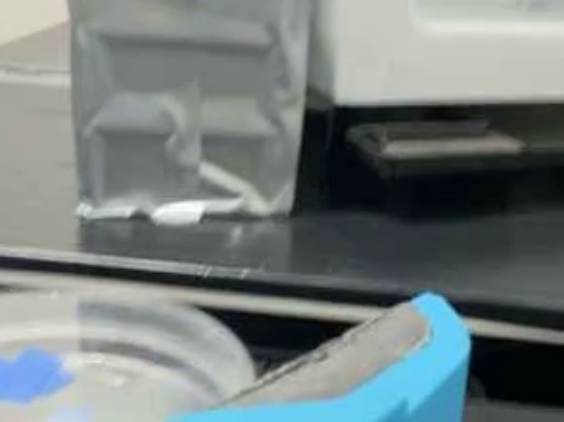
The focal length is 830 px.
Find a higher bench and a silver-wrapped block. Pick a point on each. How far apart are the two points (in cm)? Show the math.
Higher bench: pixel (472, 248), depth ≈ 32.7 cm
Silver-wrapped block: pixel (192, 68), depth ≈ 32.2 cm
Difference in the image plane ≈ 12.9 cm
Depth difference = 32.7 - 32.2 = 0.5 cm
Straight-line distance = √(difference in the image plane² + depth difference²) = √(12.9² + 0.5²) = 12.9 cm
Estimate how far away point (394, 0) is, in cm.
35.7
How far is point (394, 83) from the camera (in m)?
0.37
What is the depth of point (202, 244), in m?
0.32
